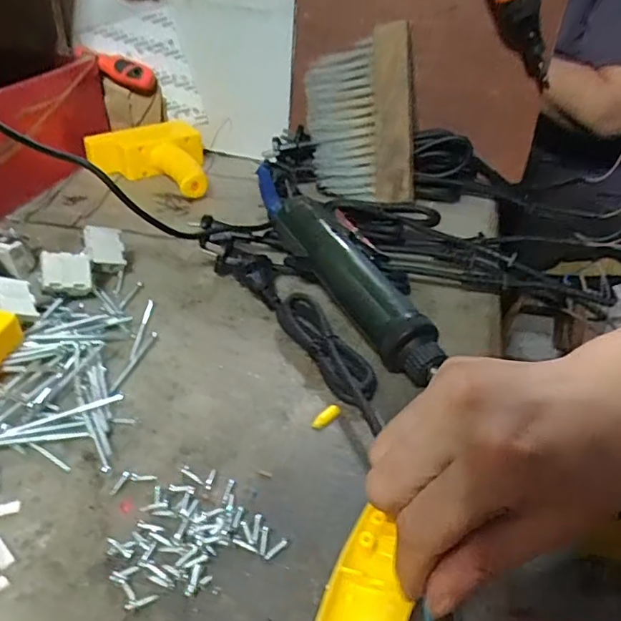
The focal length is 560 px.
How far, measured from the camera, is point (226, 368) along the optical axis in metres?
0.40

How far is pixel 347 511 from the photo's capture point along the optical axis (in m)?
0.30

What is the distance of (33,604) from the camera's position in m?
0.26

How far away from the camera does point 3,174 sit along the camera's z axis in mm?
617

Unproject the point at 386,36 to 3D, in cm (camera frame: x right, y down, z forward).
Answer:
(8.1, -29.3, 59.9)

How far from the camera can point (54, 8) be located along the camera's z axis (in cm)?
66.4

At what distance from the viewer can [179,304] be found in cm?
46.0

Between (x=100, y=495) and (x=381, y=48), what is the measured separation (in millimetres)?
516

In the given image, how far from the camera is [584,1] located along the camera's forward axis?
925mm

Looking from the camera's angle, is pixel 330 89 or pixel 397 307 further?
pixel 330 89

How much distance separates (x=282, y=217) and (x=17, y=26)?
48.4cm

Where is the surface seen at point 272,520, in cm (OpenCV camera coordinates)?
(-2.0, 11.2, 30.0)

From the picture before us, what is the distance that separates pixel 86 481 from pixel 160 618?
0.10 metres

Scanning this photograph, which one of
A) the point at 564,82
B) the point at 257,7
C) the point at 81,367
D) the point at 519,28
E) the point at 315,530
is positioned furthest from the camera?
the point at 564,82

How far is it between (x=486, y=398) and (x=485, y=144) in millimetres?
602

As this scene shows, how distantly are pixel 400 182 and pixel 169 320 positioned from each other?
0.30m

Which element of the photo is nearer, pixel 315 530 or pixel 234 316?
pixel 315 530

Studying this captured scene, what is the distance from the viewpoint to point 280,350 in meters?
0.41

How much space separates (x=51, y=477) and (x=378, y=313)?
0.23m

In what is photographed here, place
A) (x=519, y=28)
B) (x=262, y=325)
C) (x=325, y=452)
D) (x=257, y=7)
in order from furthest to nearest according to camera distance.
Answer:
1. (x=257, y=7)
2. (x=519, y=28)
3. (x=262, y=325)
4. (x=325, y=452)

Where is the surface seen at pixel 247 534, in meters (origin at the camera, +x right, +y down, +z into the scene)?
(-0.033, 0.116, 0.291)

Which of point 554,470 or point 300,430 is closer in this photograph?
point 554,470

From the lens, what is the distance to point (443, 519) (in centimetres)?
19.5
